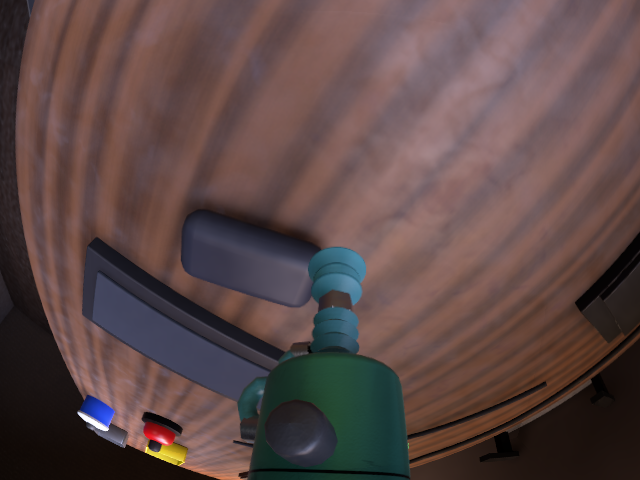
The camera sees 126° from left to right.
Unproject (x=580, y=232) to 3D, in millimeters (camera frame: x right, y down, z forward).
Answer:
(243, -7, 196)

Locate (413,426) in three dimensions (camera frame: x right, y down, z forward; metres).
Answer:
(0.170, 0.339, 0.437)

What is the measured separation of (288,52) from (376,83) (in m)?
0.055

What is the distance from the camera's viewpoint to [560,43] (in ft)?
0.382

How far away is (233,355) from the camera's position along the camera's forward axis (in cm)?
28.1

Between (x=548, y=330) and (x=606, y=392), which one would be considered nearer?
(x=548, y=330)

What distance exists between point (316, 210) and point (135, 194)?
0.150 meters

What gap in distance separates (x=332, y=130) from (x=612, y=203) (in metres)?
0.271

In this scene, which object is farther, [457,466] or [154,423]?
[457,466]

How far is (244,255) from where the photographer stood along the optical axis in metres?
0.194

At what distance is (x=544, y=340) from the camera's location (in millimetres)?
287

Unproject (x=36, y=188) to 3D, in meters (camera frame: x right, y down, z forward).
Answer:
(-0.303, -0.055, 0.203)

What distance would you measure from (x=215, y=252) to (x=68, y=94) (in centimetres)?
18.7

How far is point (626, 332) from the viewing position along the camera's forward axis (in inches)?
9.66

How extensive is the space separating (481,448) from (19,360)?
388.3cm

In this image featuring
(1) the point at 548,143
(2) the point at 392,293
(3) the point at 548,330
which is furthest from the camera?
(3) the point at 548,330

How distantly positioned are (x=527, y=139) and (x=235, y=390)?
1.325 ft

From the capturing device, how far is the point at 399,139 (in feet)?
0.564

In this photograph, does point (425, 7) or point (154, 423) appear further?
point (154, 423)

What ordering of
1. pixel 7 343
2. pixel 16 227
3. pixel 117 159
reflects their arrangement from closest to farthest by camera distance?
pixel 117 159 < pixel 16 227 < pixel 7 343

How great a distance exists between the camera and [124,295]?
24.3cm

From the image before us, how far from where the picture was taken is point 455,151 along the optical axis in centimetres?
17.2

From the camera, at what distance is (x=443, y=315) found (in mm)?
260
